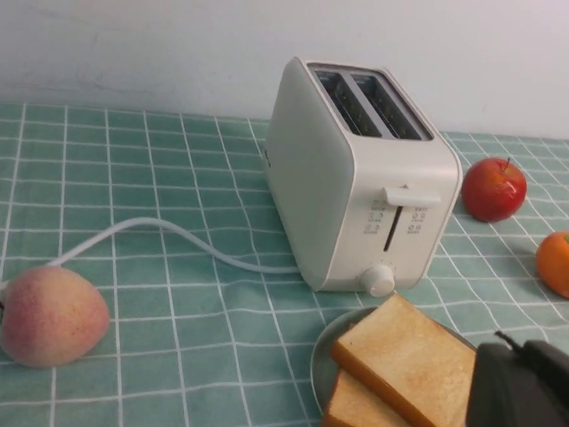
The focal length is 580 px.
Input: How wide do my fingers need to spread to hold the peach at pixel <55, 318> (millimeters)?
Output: Around 79mm, I'd say.
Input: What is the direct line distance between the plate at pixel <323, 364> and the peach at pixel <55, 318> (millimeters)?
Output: Roughly 220mm.
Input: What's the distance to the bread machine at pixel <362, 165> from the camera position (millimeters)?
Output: Maybe 489mm.
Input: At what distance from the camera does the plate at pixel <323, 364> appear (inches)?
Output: Estimated at 19.7in.
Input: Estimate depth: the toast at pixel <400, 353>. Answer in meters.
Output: About 0.476m.
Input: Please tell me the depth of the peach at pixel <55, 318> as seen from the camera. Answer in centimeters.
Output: Looks like 41.7cm.
